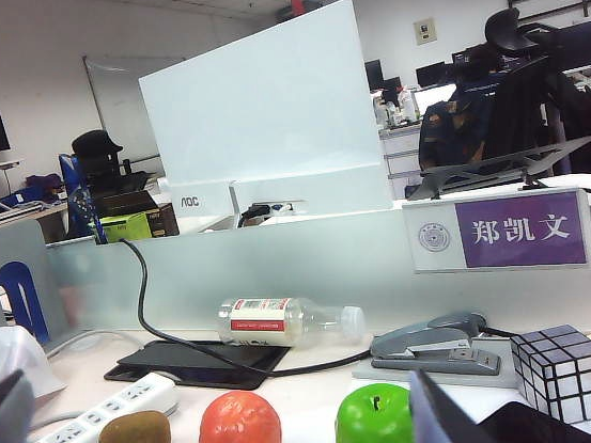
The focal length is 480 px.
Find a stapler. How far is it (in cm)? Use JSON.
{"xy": [434, 346], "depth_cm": 52.8}
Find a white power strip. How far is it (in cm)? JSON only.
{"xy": [154, 392], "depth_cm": 56.8}
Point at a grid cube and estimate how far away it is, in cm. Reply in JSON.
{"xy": [555, 358], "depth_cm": 41.1}
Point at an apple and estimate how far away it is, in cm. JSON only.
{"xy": [372, 415], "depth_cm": 37.5}
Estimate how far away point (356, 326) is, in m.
0.619
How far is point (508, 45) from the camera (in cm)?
142.2
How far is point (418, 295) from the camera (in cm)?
61.4
